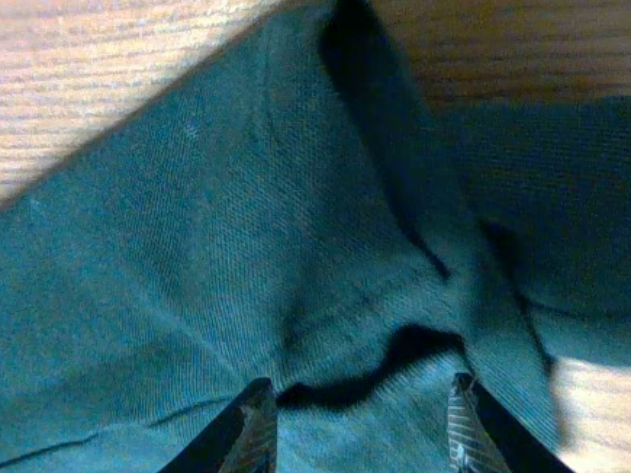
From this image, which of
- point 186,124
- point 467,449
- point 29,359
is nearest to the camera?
point 467,449

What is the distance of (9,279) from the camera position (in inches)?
6.33

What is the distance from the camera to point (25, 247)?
154 millimetres

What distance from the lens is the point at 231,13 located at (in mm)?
113

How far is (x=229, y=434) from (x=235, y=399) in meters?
0.012

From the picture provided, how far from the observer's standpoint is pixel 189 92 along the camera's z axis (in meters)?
0.120

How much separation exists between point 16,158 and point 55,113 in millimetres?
22

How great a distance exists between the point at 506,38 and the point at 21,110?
0.428ft

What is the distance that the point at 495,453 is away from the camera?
0.063 meters

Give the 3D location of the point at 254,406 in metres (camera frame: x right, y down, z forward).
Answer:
(-0.010, 0.028, 0.079)

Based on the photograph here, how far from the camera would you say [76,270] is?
0.152 m

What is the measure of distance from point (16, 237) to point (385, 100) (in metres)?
0.122

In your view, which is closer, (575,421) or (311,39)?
(311,39)

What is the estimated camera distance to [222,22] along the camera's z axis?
11.4cm

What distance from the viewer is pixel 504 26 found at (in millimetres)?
99

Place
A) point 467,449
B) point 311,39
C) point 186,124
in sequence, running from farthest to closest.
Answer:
1. point 186,124
2. point 311,39
3. point 467,449

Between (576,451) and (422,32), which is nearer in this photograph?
(422,32)

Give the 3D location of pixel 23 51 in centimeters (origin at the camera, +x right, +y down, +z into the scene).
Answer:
(-7.6, -4.9, 13.1)

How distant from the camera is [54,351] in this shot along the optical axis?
168 millimetres

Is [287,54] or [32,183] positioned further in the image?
[32,183]

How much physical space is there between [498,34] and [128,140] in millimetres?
97

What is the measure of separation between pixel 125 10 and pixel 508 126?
0.096 metres

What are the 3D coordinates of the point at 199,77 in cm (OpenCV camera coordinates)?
(-2.8, -3.9, 11.9)
